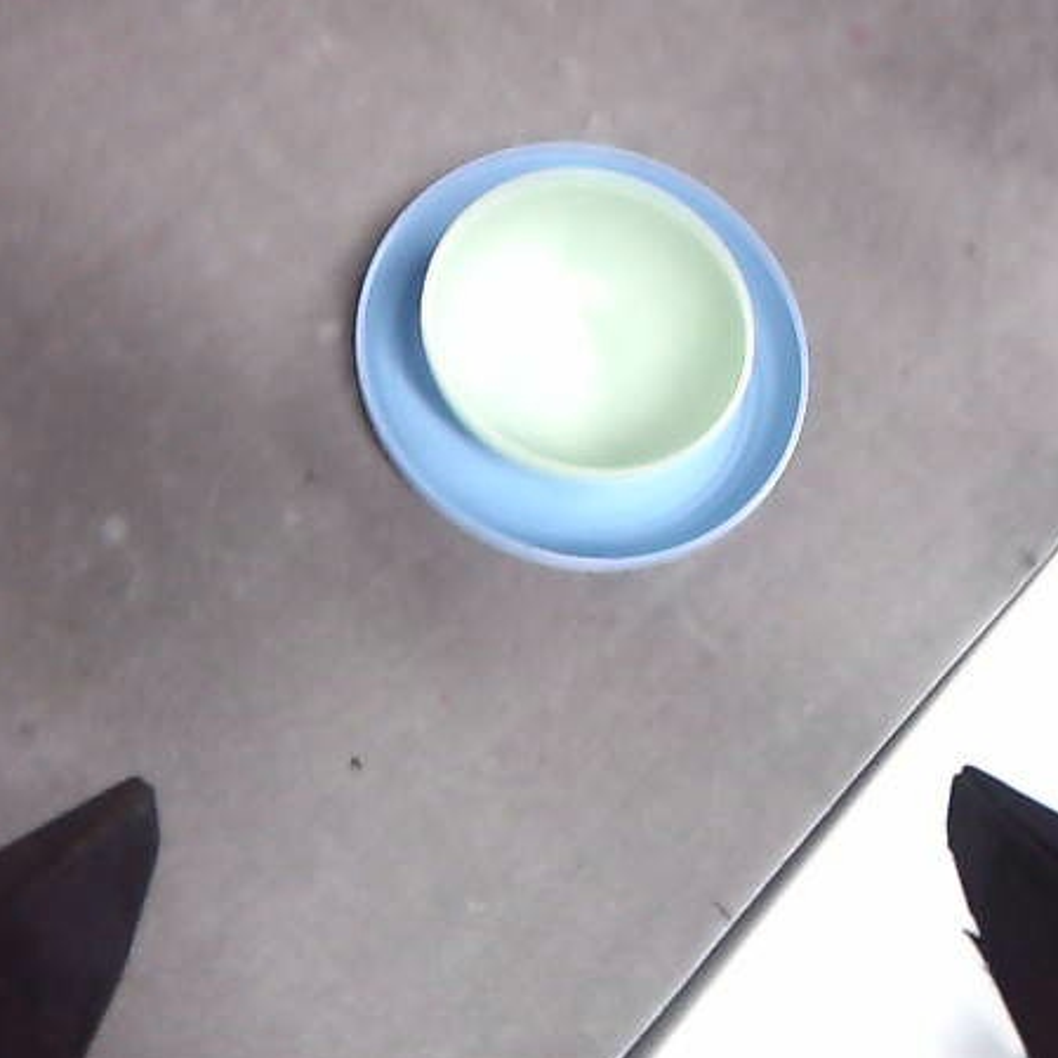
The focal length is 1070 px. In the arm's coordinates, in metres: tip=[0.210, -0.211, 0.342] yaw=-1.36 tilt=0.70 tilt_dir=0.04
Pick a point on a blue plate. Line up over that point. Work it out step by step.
Blue plate: pixel (547, 519)
Where the gripper would land: (453, 882)
Gap right in the picture ≈ 0.037 m
Gap up in the picture ≈ 0.150 m
Picture right, in the arm's axes = (cos(yaw), sin(yaw)) = (cos(-1.36), sin(-1.36)) = (0.209, -0.978)
Picture up, in the arm's axes = (-sin(yaw), cos(yaw)) = (0.978, 0.209)
Move = gap right × picture right + gap up × picture up = 0.037 × (0.209, -0.978) + 0.150 × (0.978, 0.209) = (0.154, -0.005) m
New position = tip + move = (0.210, -0.211) + (0.154, -0.005) = (0.364, -0.216) m
Distance to move = √(0.154² + (-0.005)²) = 0.154 m
Already lined up (within 0.02 m)? 0.154 ≥ 0.02, so no
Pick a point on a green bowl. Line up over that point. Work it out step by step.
Green bowl: pixel (583, 309)
Where the gripper would land: (453, 882)
Gap right in the picture ≈ 0.053 m
Gap up in the picture ≈ 0.252 m
Picture right, in the arm's axes = (cos(yaw), sin(yaw)) = (cos(-1.36), sin(-1.36)) = (0.209, -0.978)
Picture up, in the arm's axes = (-sin(yaw), cos(yaw)) = (0.978, 0.209)
Move = gap right × picture right + gap up × picture up = 0.053 × (0.209, -0.978) + 0.252 × (0.978, 0.209) = (0.258, 0.001) m
New position = tip + move = (0.210, -0.211) + (0.258, 0.001) = (0.468, -0.210) m
Distance to move = √(0.258² + 0.001²) = 0.258 m
Already lined up (within 0.02 m)? 0.258 ≥ 0.02, so no
